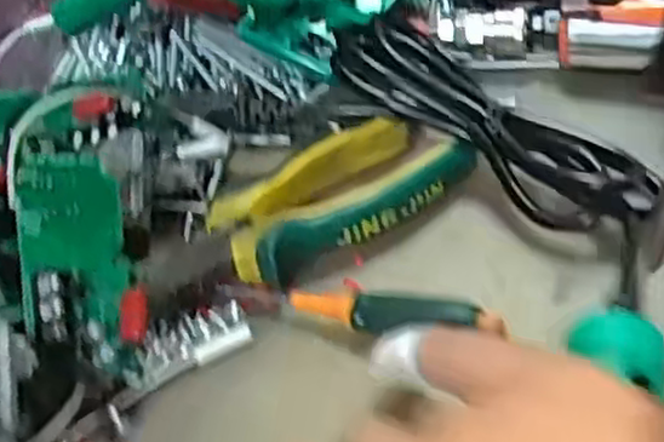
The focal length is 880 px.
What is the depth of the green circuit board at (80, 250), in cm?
30.1
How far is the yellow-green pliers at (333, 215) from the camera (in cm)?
35.6
